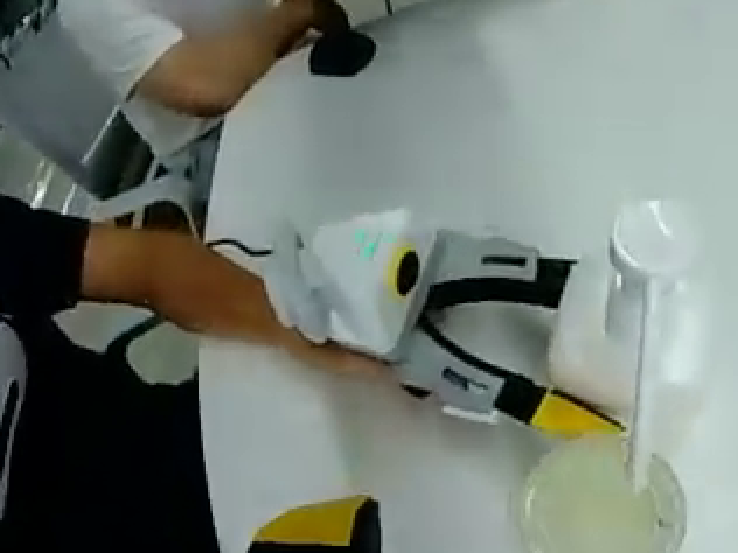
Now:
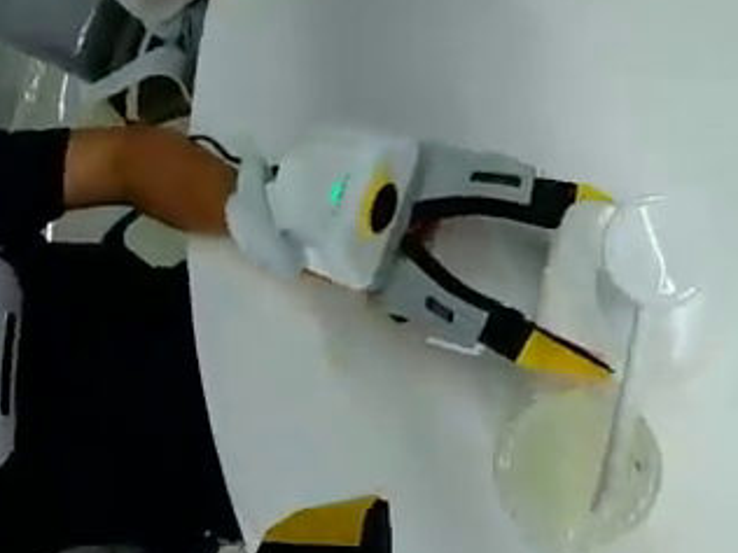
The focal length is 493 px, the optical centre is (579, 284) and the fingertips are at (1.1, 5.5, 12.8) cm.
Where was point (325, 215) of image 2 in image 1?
[357, 270]
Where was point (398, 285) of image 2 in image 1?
[416, 358]
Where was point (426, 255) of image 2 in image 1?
[440, 335]
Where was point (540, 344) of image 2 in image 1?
[553, 404]
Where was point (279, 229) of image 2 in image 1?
[310, 289]
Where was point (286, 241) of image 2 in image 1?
[316, 300]
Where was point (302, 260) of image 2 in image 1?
[327, 325]
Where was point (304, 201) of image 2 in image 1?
[336, 260]
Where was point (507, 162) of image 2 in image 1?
[513, 246]
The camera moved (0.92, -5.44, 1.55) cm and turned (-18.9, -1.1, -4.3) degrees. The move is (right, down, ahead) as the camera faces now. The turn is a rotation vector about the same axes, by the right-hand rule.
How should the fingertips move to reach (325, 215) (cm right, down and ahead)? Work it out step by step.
Match in image 1: (357, 270)
Lens distortion: noticeable, but triangulation still works here
Without the rotation = (357, 270) rotated by (18.9, 1.1, 4.3) degrees = (361, 82)
Disparity in y = 82 - 215 = -133 px
Pixels from centre = 82 - 284 = -202 px
Depth = (focal length * move down - pixels from centre * move ahead) / disparity = (493 * (-5.44) - (-202) * 1.55) / (-133) = (-2681.92 - (-313.1)) / (-133) = -2368.82 / (-133) = 17.8 cm
Right of the camera: about -10.2 cm
Down from the camera: about -2.8 cm
Offset = (right, down, depth) - fingertips = (-10.2, -2.8, 17.8) - (1.1, 5.5, 12.8) = (-11.3, -8.3, 5.0) cm
Between the fingers? no
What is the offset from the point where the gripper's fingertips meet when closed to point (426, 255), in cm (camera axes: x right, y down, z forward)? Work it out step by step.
Match in image 1: (440, 335)
Lens distortion: small
Without the rotation = (440, 335) rotated by (18.9, 1.1, 4.3) degrees = (450, 160)
Disparity in y = 160 - 255 = -95 px
Pixels from centre = 160 - 284 = -124 px
Depth = (focal length * move down - pixels from centre * move ahead) / disparity = (493 * (-5.44) - (-124) * 1.55) / (-95) = (-2681.92 - (-192.2)) / (-95) = -2489.72 / (-95) = 26.2 cm
Right of the camera: about -8.5 cm
Down from the camera: about -1.6 cm
Offset = (right, down, depth) - fingertips = (-8.5, -1.6, 26.2) - (1.1, 5.5, 12.8) = (-9.6, -7.1, 13.4) cm
Between the fingers? no
